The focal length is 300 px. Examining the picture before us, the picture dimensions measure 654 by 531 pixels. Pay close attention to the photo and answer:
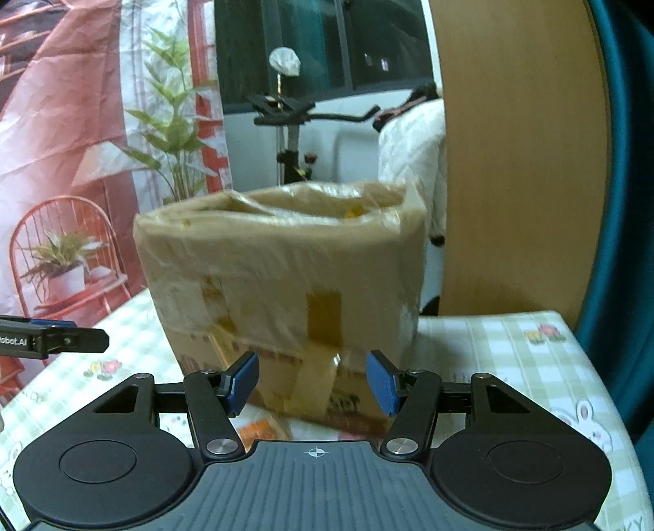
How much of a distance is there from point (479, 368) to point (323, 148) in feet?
4.868

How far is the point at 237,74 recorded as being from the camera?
156.1 centimetres

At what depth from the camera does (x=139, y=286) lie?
3.343 feet

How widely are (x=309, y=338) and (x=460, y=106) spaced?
51.7 centimetres

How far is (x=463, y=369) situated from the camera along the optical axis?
0.380 metres

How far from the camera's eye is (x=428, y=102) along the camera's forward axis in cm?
72.3

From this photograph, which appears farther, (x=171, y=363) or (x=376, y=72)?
(x=376, y=72)

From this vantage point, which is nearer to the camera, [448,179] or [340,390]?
[340,390]

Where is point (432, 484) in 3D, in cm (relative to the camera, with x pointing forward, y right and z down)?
(4.6, 2.1, 3.7)

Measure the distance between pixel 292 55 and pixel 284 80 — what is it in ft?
0.681

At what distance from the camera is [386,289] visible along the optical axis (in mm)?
224

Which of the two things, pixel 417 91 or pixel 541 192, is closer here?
pixel 541 192

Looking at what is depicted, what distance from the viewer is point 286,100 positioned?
51.52 inches

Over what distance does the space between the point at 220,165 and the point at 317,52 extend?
1078 millimetres

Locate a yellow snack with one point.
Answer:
(354, 213)

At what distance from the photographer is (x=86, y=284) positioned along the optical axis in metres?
0.854

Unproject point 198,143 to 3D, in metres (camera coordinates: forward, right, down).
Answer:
(1.043, -0.466, -0.554)

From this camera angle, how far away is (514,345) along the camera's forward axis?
403 millimetres
